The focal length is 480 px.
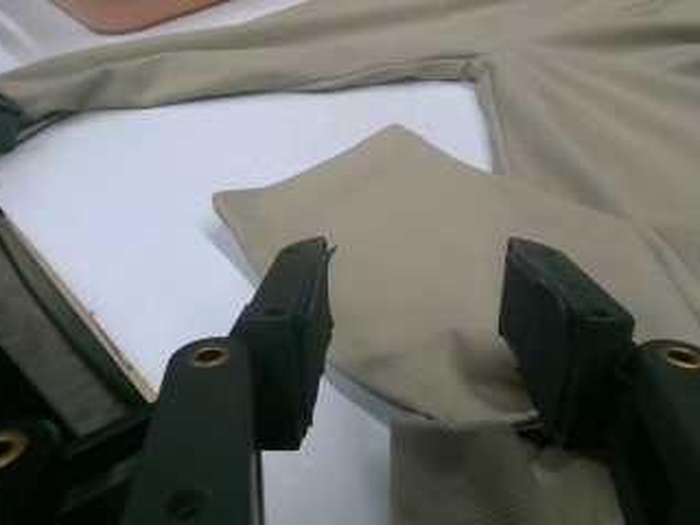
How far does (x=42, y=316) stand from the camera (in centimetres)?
18.7

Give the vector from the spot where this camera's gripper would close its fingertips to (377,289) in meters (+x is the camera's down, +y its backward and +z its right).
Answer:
(0.003, -0.060, -0.005)

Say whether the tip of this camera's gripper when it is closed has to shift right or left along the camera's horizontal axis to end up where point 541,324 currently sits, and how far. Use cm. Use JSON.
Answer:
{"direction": "right", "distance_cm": 1.9}

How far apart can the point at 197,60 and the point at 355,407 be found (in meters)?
0.262

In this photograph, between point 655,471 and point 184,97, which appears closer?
point 655,471

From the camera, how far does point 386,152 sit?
23.0cm

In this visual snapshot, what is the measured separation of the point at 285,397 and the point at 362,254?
0.368 ft

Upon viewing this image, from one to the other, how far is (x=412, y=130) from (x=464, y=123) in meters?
0.028

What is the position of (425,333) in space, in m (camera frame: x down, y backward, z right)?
(0.024, -0.158, 0.025)

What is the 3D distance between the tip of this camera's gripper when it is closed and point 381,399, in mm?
49

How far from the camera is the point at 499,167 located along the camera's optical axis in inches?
8.50

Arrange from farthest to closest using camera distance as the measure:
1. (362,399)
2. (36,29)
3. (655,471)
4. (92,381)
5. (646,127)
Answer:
(36,29)
(646,127)
(92,381)
(362,399)
(655,471)

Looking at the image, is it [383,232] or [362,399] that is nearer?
[362,399]

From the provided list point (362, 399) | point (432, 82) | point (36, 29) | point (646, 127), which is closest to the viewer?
point (362, 399)

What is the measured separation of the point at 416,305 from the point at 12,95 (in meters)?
0.260

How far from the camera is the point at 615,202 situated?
0.641 ft

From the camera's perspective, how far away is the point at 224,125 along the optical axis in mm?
259

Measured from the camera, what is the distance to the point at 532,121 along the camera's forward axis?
24.0 cm

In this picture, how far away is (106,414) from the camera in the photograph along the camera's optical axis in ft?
0.511

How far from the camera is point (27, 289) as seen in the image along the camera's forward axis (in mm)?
196

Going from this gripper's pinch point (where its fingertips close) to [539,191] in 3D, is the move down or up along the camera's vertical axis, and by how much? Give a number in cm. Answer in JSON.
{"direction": "up", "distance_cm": 3.7}

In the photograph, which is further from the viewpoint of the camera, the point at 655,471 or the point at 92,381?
the point at 92,381

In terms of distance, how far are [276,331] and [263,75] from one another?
25.5 cm

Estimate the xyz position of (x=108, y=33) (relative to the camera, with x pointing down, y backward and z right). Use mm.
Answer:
(-166, -354, -175)

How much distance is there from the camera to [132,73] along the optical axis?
0.287m

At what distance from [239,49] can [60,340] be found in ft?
0.755

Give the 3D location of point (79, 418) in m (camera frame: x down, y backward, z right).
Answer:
(0.051, -0.159, -0.087)
